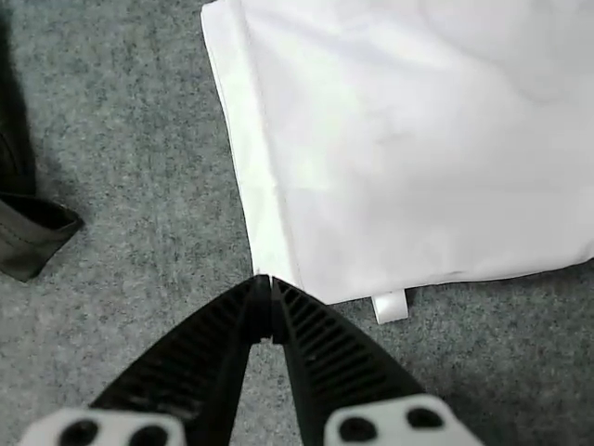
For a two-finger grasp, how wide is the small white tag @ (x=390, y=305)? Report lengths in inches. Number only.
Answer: 0.6
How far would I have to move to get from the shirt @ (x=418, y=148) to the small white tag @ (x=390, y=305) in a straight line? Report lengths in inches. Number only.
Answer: 2.9
